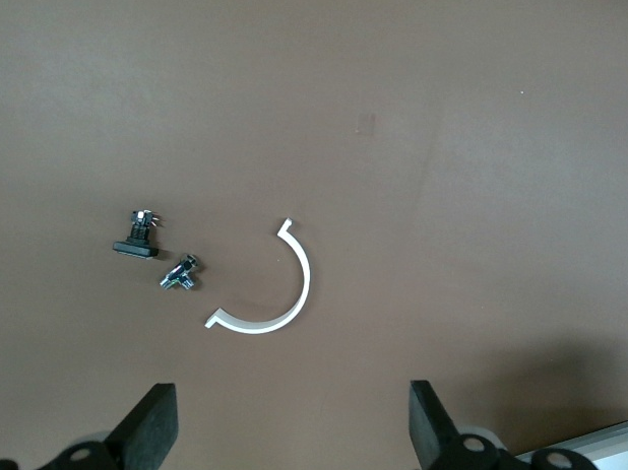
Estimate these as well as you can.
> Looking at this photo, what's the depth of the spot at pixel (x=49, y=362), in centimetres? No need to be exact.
~59 centimeters
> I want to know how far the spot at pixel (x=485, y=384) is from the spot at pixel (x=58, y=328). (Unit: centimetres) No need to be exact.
~65 centimeters
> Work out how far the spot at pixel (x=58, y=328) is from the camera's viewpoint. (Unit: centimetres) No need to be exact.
~58 centimeters
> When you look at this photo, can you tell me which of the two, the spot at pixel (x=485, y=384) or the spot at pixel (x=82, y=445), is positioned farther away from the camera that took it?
the spot at pixel (x=485, y=384)
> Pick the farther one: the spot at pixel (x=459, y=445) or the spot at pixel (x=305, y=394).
the spot at pixel (x=305, y=394)
